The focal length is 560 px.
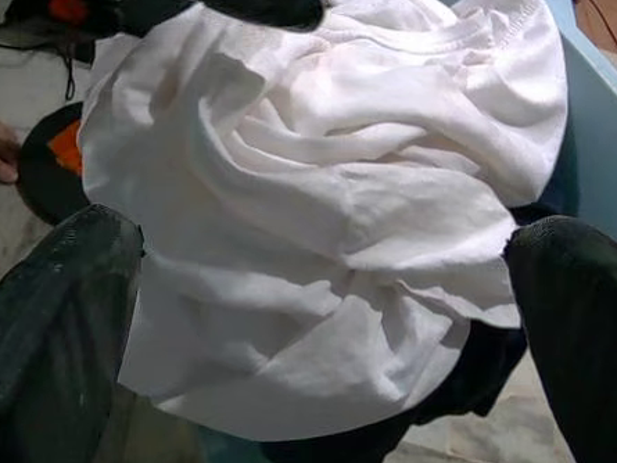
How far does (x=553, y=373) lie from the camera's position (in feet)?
0.291

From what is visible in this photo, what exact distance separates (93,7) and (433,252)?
0.182 metres

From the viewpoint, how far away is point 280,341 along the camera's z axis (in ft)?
0.889

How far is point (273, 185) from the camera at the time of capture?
24.6 cm

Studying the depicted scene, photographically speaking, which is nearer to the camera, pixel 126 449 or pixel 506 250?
pixel 506 250

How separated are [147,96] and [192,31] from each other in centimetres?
3.9

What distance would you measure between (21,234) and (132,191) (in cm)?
76.0

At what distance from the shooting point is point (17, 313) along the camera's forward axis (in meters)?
0.063

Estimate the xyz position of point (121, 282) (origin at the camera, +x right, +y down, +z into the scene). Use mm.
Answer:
(-29, 8, 86)

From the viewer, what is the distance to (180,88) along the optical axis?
0.865ft

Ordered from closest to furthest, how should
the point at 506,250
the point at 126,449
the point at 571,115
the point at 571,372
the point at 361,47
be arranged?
the point at 571,372 → the point at 506,250 → the point at 361,47 → the point at 571,115 → the point at 126,449

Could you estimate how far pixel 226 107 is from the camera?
25.8 cm

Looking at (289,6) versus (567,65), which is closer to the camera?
(289,6)

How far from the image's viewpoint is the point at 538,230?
94 millimetres

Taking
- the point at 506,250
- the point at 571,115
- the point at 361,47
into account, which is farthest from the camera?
the point at 571,115

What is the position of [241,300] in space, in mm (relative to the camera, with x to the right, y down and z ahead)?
(-31, 31, 259)

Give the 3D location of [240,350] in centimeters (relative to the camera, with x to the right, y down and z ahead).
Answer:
(-3.3, 5.7, 27.3)

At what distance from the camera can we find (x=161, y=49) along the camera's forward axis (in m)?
0.271

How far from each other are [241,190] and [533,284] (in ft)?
0.546

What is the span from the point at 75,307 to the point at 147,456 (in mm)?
822

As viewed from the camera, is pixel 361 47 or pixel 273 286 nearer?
pixel 273 286

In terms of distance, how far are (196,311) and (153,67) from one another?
0.122 meters

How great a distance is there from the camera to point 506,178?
0.346 metres
